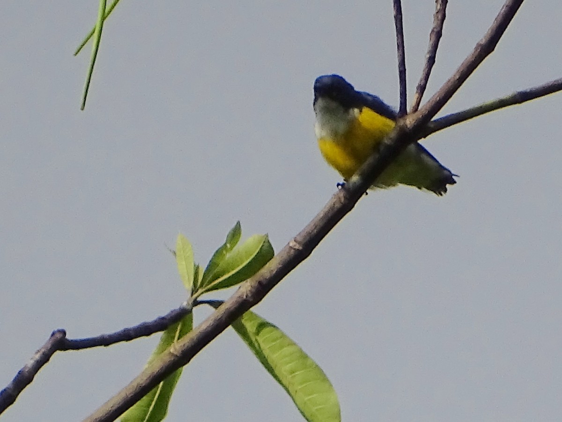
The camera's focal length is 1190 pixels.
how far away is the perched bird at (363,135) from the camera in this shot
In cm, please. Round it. 57 centimetres.
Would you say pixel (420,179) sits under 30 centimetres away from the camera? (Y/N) N.
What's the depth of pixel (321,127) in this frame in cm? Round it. 62 centimetres.
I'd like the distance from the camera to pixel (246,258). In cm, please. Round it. 38 centimetres.
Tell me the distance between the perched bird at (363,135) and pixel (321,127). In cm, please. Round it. 5 centimetres.
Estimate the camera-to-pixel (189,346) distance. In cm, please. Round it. 33 centimetres.
